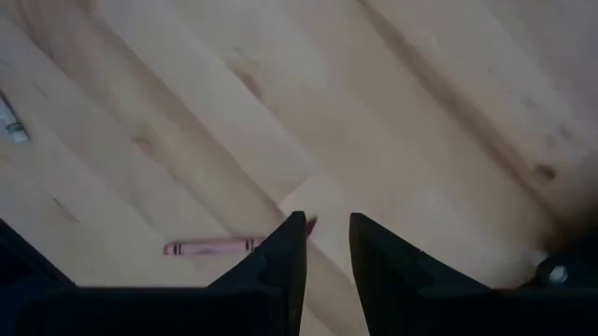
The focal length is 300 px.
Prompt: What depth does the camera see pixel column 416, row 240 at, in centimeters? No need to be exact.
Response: 22 cm

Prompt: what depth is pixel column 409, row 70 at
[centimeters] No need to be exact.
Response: 19 cm

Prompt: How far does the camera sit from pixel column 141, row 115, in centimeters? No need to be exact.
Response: 22 cm

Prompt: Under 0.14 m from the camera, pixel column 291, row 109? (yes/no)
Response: no

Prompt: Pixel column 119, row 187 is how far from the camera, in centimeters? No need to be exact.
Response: 24 cm

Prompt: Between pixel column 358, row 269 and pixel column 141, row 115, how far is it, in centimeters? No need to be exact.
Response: 20 cm

